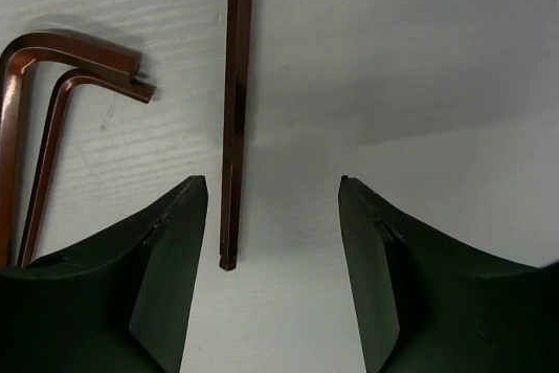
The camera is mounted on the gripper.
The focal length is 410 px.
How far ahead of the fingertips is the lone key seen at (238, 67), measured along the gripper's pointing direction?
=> About 0.03 m.
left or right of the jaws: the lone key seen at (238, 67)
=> Left.
